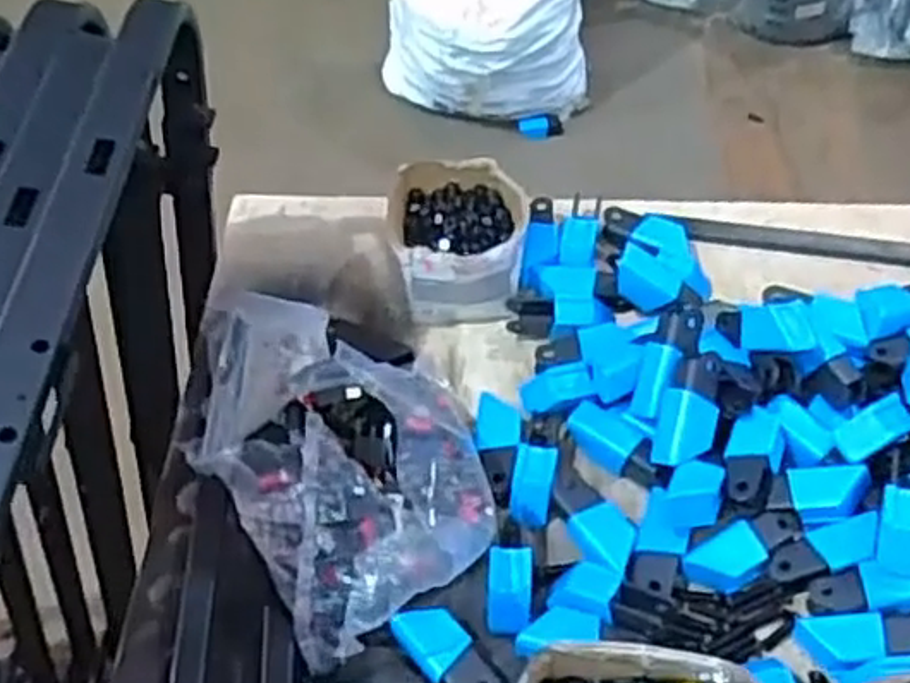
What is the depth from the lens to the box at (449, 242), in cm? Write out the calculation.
Opposite edges: (458, 161), (458, 322)
True size across the view ≈ 13.2 cm
Size in the image = 322 - 161 = 161 px
Focal length ≈ 1100 px
Distance = focal length · true size / size in the image = 1100 · 13.2 / 161 = 90.2 cm
